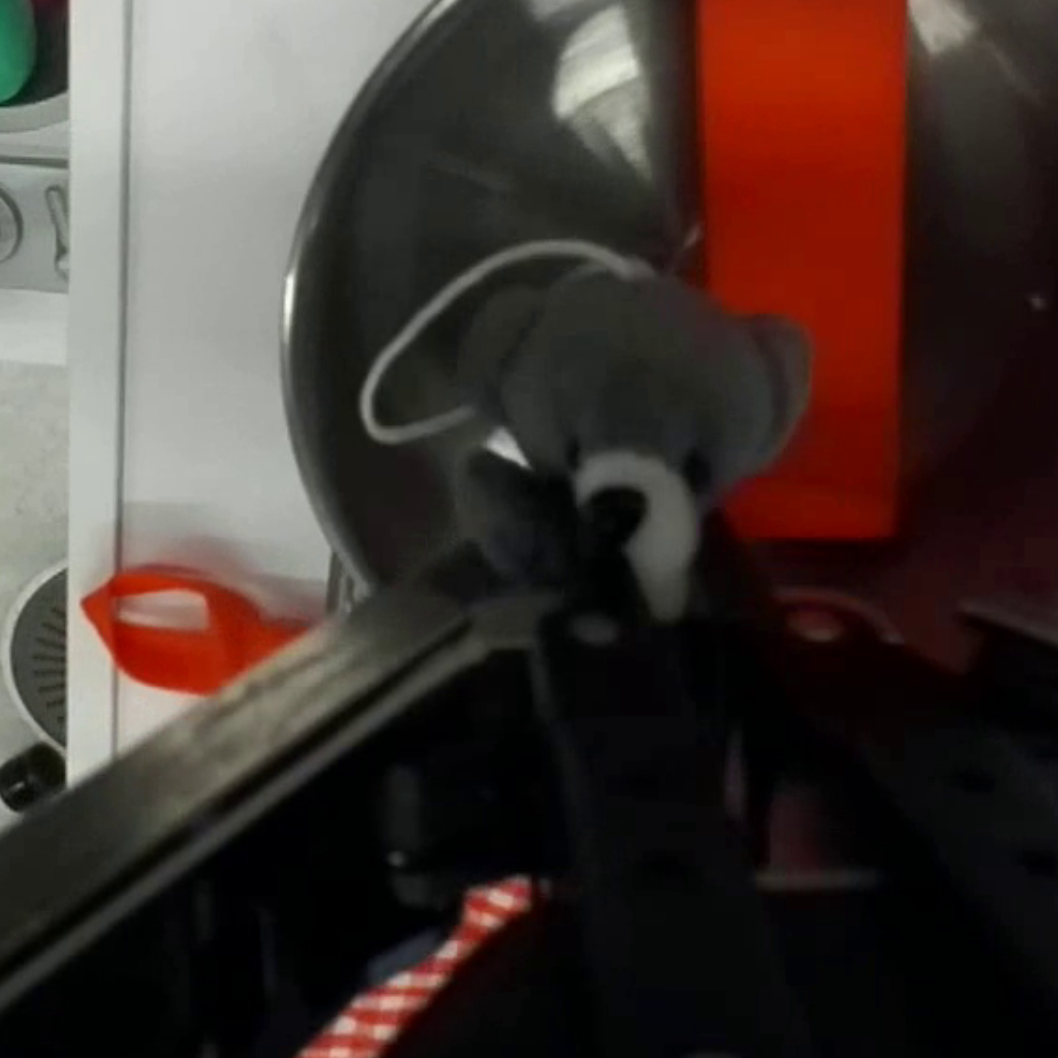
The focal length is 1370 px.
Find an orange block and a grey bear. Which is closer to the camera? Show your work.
Orange block: at (808, 228), depth ≈ 19.7 cm
Grey bear: at (635, 366), depth ≈ 15.2 cm
Depths: 15.2 < 19.7
Answer: grey bear
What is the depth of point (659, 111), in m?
0.199
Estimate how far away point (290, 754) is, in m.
0.107
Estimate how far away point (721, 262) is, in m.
0.199
